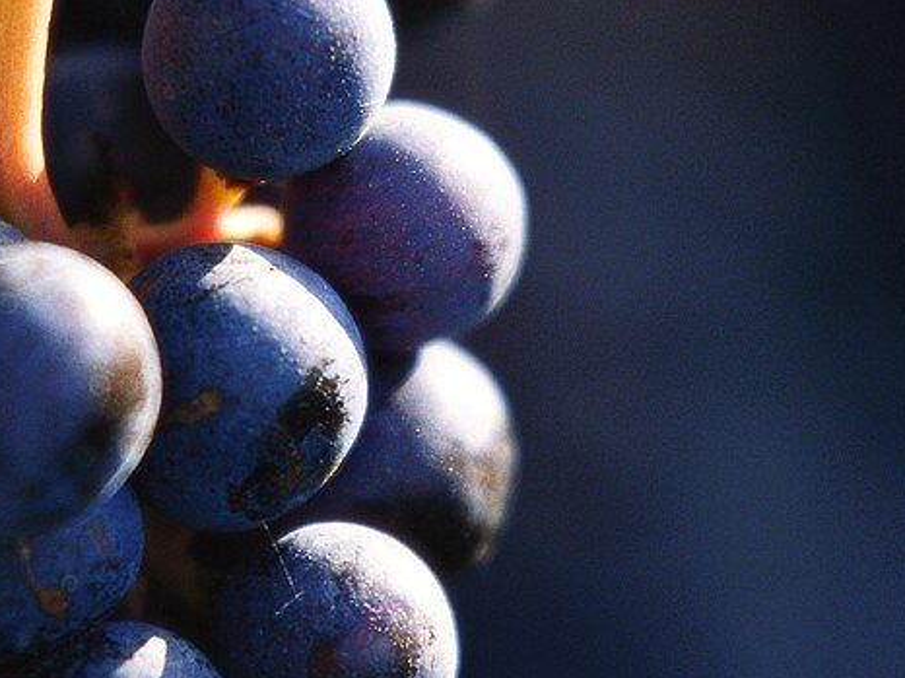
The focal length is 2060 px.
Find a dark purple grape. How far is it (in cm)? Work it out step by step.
Location: (245, 385)
Edges: (243, 529), (247, 247)
Size in pixels = sqrt((247 - 243)**2 + (529 - 247)**2) = 282 px
Real size ~ 1.4 cm
Distance from the camera = focal length * real size / size in pixels = 2060 * 1.4 / 282 = 10.2 cm
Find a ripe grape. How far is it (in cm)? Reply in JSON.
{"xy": [22, 391], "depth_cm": 9.4}
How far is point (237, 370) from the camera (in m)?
0.103
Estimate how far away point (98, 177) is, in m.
0.115
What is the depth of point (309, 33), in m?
0.105
